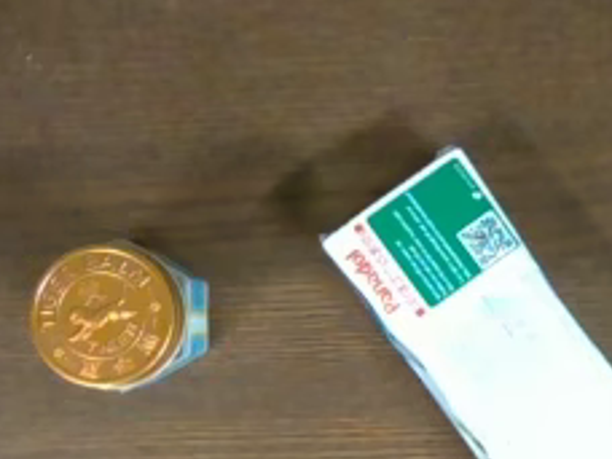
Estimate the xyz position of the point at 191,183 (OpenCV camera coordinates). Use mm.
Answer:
(-36, -14, 300)

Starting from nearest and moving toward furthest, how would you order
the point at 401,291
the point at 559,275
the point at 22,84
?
1. the point at 401,291
2. the point at 559,275
3. the point at 22,84

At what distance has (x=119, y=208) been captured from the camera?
0.302 m

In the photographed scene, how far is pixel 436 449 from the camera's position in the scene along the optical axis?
0.928ft

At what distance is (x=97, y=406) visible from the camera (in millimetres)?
295

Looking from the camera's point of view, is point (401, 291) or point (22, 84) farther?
point (22, 84)

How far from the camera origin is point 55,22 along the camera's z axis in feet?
1.019

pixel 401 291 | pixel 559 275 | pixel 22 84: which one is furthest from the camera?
pixel 22 84

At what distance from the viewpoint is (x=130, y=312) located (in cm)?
24.4

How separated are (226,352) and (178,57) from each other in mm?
99

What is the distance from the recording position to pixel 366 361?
0.288 meters

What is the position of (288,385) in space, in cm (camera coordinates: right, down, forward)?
(-0.5, 5.2, 29.0)

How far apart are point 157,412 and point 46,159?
0.090 metres

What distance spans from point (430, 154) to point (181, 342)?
10.6 centimetres

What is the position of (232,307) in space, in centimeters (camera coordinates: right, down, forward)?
(-2.3, 2.6, 29.5)

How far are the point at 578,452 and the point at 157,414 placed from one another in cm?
13.7

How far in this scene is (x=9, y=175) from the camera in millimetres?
306

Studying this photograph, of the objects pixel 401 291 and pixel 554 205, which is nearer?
pixel 401 291

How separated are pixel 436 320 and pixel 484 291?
0.017m

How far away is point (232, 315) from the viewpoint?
0.294 metres

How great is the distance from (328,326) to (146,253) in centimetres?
7.0

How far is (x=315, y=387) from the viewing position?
28.9 centimetres

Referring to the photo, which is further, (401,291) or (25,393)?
(25,393)
